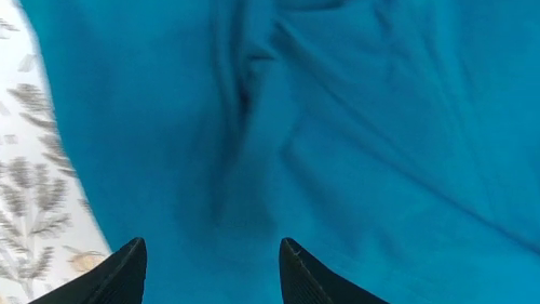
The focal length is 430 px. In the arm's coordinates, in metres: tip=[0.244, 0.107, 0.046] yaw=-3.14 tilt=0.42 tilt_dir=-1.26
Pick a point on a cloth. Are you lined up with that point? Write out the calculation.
Cloth: pixel (342, 90)
Where the gripper would land: (222, 205)
Gap right in the picture ≈ 0.041 m
Gap up in the picture ≈ 0.050 m
Picture right, in the arm's axes = (cos(yaw), sin(yaw)) = (cos(-3.14), sin(-3.14)) = (-1.000, -0.002)
Picture up, in the arm's axes = (-sin(yaw), cos(yaw)) = (0.002, -1.000)
Move = gap right × picture right + gap up × picture up = 0.041 × (-1.000, -0.002) + 0.050 × (0.002, -1.000) = (-0.041, -0.050) m
New position = tip + move = (0.244, 0.107) + (-0.041, -0.050) = (0.203, 0.057) m
Length of the move = √((-0.041)² + (-0.050)²) = 0.065 m
Lined up (within 0.02 m)? 0.065 ≥ 0.02, so no
